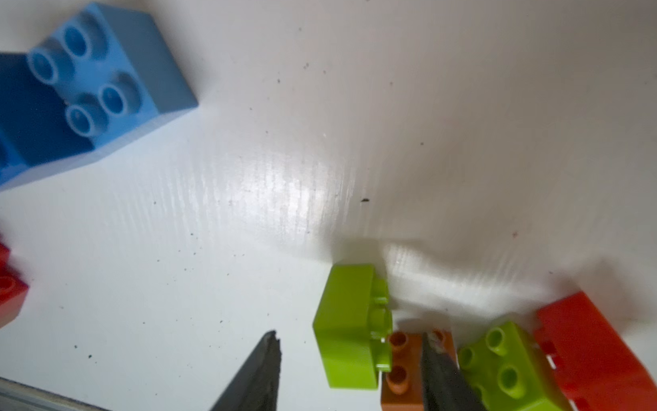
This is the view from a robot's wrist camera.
(1) Distance of point (163, 105) from the lens in mm?
Solution: 91 mm.
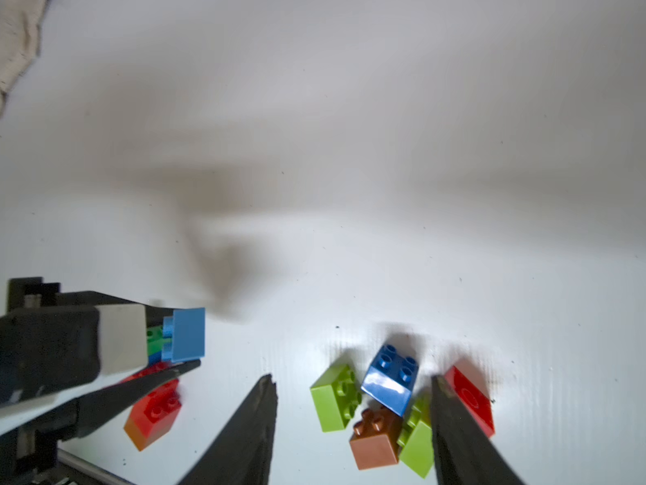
(2) Distance of point (440, 440) from the lens in mm?
Solution: 79 mm.
